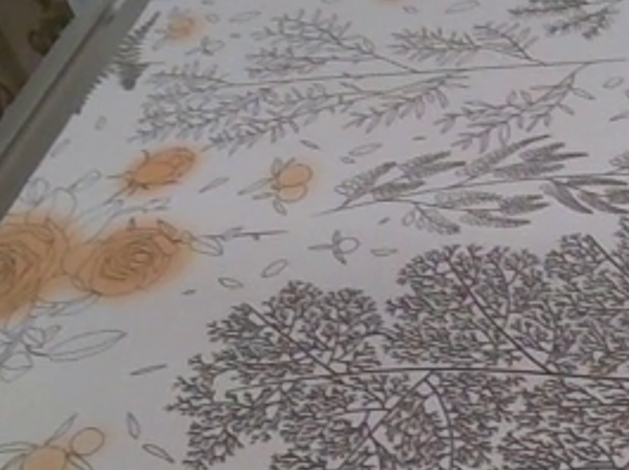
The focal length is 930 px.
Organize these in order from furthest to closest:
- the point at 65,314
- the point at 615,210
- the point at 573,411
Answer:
the point at 65,314, the point at 615,210, the point at 573,411

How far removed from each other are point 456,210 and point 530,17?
0.304 ft

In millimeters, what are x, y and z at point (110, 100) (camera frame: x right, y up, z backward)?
(-68, 44, -335)

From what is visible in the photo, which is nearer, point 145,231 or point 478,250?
point 478,250

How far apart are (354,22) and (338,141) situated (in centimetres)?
6.5

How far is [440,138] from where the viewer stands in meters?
0.27

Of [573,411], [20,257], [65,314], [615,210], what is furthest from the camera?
[20,257]

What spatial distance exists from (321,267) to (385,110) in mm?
66

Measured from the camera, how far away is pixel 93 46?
0.39 metres

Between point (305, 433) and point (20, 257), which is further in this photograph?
point (20, 257)

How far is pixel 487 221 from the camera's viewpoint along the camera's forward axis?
0.24m

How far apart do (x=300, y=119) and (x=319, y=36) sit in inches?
1.82

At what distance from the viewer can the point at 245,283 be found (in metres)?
0.25

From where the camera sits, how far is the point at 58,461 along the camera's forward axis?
0.22 m

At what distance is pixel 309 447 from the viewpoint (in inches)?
8.11

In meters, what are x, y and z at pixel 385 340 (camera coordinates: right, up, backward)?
(0.017, -0.026, -0.223)

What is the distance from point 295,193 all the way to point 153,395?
74 millimetres

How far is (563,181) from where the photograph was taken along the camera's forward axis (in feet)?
0.81

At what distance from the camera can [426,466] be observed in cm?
19.4

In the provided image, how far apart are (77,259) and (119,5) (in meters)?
0.17

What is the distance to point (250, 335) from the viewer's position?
236mm

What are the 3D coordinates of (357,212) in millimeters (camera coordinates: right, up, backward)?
(12, 6, -260)
